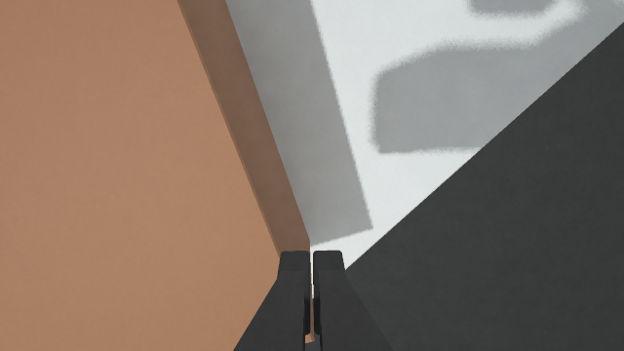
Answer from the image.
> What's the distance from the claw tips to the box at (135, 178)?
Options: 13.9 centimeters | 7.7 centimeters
7.7 centimeters
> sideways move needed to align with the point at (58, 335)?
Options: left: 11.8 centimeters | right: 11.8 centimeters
left: 11.8 centimeters
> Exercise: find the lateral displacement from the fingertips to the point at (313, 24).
right: 0.2 centimeters
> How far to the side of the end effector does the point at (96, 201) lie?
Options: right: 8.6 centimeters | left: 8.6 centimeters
left: 8.6 centimeters
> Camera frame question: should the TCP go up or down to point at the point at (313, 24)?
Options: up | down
up
